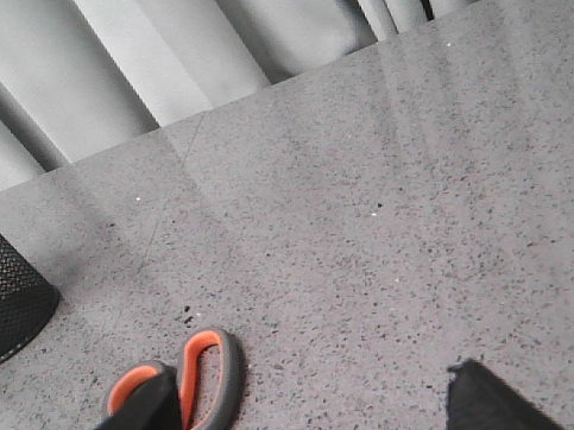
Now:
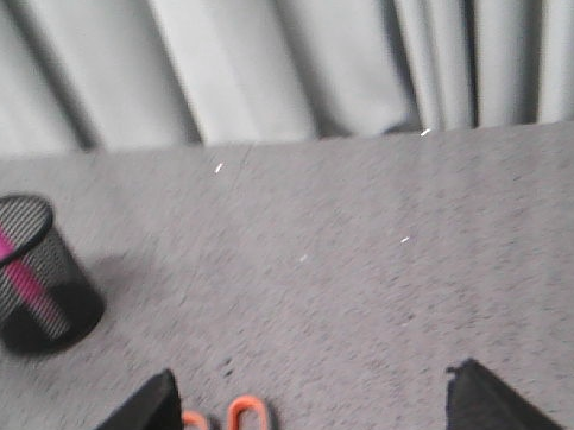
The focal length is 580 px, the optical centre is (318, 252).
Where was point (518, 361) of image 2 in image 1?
[511, 209]
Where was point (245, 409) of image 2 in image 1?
[206, 346]
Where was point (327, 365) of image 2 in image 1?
[294, 280]
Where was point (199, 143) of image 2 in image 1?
[154, 130]
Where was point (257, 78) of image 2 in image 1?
[187, 37]
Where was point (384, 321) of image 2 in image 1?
[353, 219]
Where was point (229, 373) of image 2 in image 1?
[190, 319]
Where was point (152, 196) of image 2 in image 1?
[109, 187]
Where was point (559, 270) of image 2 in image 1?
[543, 109]
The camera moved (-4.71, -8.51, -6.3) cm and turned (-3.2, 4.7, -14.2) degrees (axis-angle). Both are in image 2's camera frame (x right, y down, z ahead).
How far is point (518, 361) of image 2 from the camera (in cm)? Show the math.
Same point in image 1: (511, 209)
Lens distortion: small
Corrected for the turn = (511, 209) rotated by (3.2, -4.7, 14.2) degrees = (469, 220)
Parallax in y = 220 - 361 = -141 px
Pixels from centre = 220 - 252 = -32 px
Depth = (focal length * move down - pixels from centre * move ahead) / parallax = (580 * (-8.51) - (-32) * (-6.3)) / (-141) = (-4935.8 - 201.6) / (-141) = -5137.4 / (-141) = 36.4 cm
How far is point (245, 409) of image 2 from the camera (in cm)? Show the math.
Same point in image 1: (206, 346)
Lens distortion: small
Corrected for the turn = (206, 346) rotated by (3.2, -4.7, 14.2) degrees = (141, 278)
Parallax in y = 278 - 409 = -131 px
Pixels from centre = 278 - 252 = 26 px
Depth = (focal length * move down - pixels from centre * move ahead) / parallax = (580 * (-8.51) - 26 * (-6.3)) / (-131) = (-4935.8 - (-163.8)) / (-131) = -4772 / (-131) = 36.4 cm
